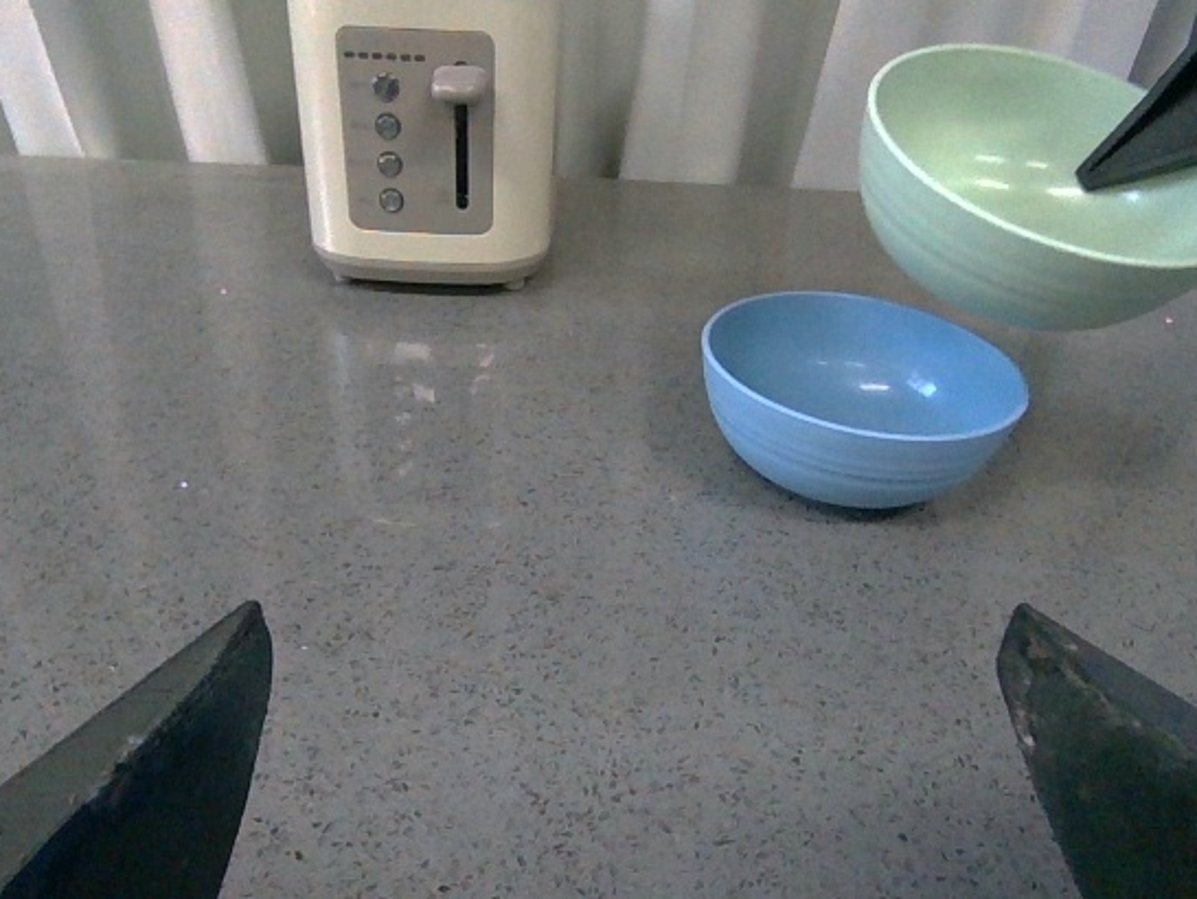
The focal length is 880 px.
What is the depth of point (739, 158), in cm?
78.6
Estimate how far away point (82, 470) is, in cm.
38.4
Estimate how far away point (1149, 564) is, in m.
0.351
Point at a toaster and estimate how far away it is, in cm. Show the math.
Position in the image: (426, 42)
Endpoints: (298, 106), (552, 116)
Apparent size = √((552 - 298)² + (116 - 106)²) = 254 px
Real size ≈ 14.4 cm
Distance = focal length × real size / apparent size = 880 × 14.4 / 254 = 49.9 cm
